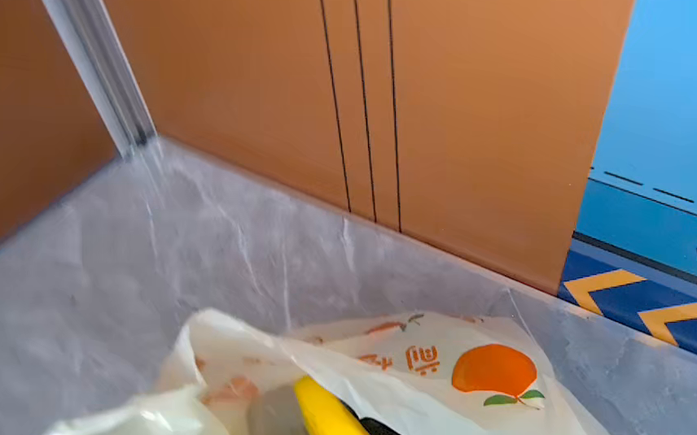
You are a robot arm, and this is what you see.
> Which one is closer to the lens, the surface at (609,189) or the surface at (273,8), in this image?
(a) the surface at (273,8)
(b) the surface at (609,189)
(b) the surface at (609,189)
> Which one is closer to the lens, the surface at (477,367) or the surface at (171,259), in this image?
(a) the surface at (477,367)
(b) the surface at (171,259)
(a) the surface at (477,367)
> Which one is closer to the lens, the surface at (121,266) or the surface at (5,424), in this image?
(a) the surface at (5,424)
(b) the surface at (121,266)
(a) the surface at (5,424)
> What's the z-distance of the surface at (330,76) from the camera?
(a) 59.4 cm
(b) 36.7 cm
(a) 59.4 cm
